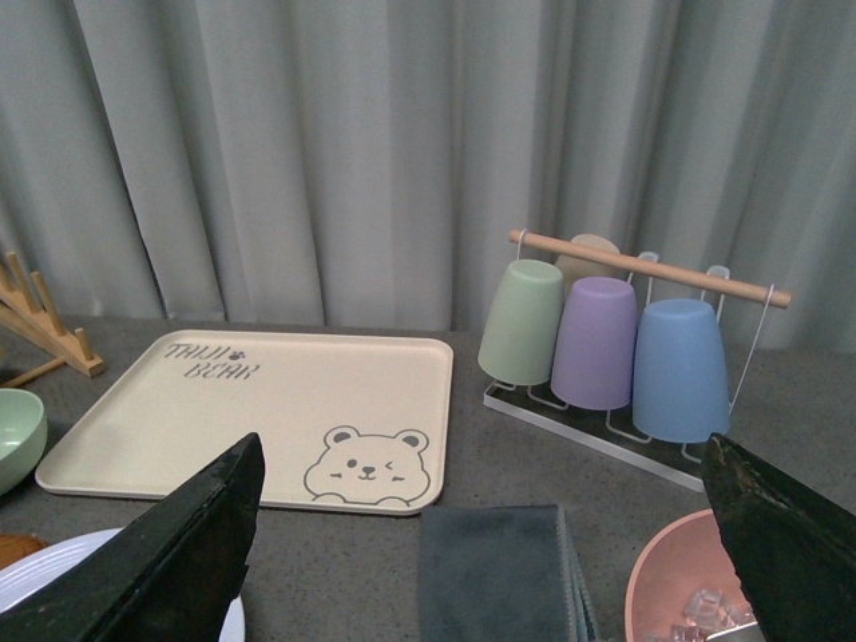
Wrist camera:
Operator: Relative move from jaws to the plate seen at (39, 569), in inches? No need to be exact. Reply in plain English.
Robot: That's 11 in left, 11 in down and 6 in forward.
Operator: Relative move from jaws to the folded grey cloth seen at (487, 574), in inches? No need to be exact. Reply in plain English.
Robot: That's 1 in right, 11 in down and 7 in forward.
Operator: Relative move from jaws to the pink bowl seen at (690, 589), in inches? No need to be exact. Reply in plain English.
Robot: That's 6 in right, 10 in down and 5 in forward.
